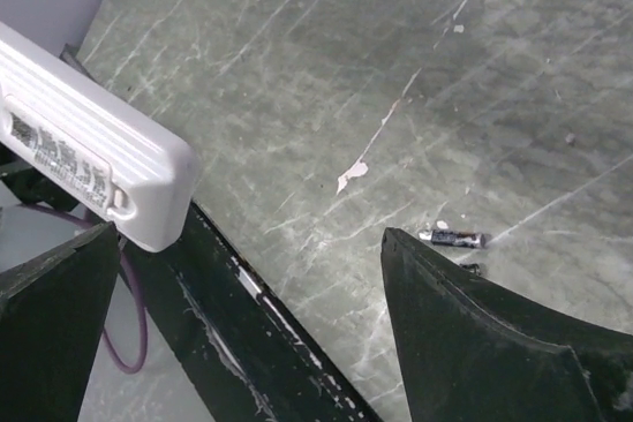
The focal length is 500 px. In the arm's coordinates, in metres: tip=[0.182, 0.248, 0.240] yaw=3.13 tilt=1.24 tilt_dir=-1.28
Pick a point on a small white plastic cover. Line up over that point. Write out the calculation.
Small white plastic cover: at (93, 143)
Going straight down, the gripper lands at: (497, 272)
Offset right in the picture: about -0.049 m
Offset up in the picture: about 0.033 m
Picture right, in the arm's axes = (cos(yaw), sin(yaw)) = (cos(3.13), sin(3.13)) = (-1.000, 0.012)
Picture up, in the arm's axes = (-sin(yaw), cos(yaw)) = (-0.012, -1.000)
Move = offset right * picture right + offset up * picture up = -0.049 * (-1.000, 0.012) + 0.033 * (-0.012, -1.000) = (0.049, -0.034) m
Goal = tip + move = (0.182, 0.248) + (0.049, -0.034) = (0.231, 0.214) m
Length of the move = sqrt(0.049^2 + (-0.034)^2) = 0.060 m
Lined up already (within 0.02 m)? 0.060 >= 0.02, so no
